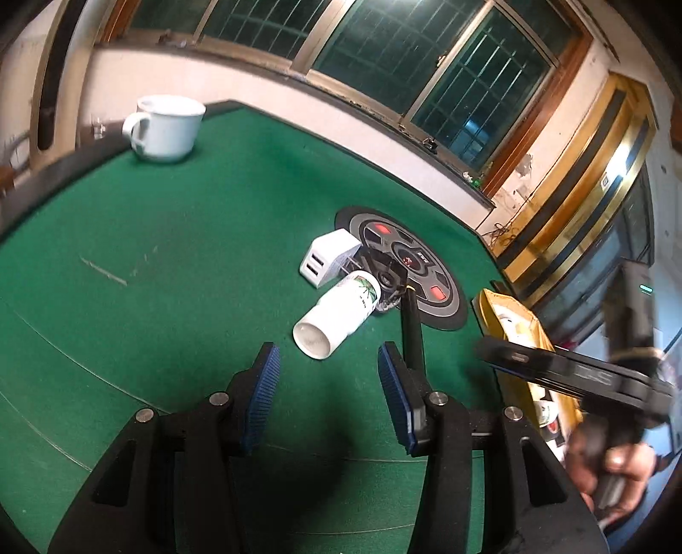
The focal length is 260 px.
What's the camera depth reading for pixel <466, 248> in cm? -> About 56.2 cm.
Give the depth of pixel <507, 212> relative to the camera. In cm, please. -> About 139.2 cm.
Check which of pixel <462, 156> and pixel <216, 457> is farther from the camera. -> Pixel <462, 156>.
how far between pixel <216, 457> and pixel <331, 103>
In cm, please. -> About 134.1 cm.
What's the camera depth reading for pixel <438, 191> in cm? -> About 134.5 cm.
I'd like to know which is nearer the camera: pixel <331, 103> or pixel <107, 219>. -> Pixel <107, 219>.
